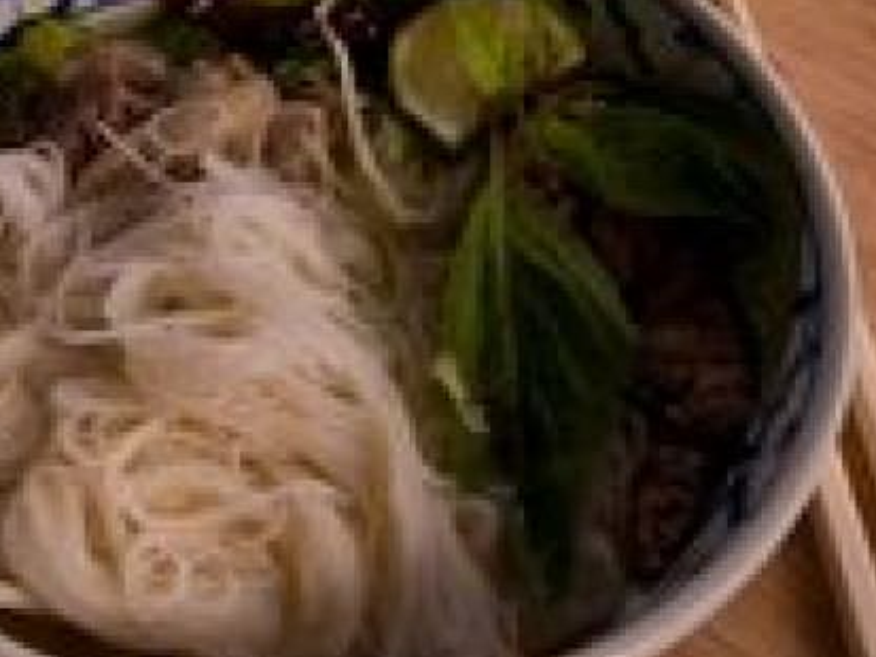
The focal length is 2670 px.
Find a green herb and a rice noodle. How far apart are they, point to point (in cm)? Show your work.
Green herb: at (535, 352), depth ~ 47.9 cm
Rice noodle: at (174, 412), depth ~ 47.5 cm
Gap across the image ~ 6.5 cm
Depth gap = 47.9 - 47.5 = 0.4 cm
Total distance = sqrt(gap across the image**2 + depth gap**2) = sqrt(6.5**2 + 0.4**2) = 6.5 cm
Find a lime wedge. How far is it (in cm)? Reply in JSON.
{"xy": [444, 62], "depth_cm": 51.1}
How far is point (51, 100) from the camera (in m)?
0.518
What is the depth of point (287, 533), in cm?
46.8
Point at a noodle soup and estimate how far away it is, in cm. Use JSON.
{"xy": [321, 329], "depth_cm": 48.6}
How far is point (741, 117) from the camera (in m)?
0.484
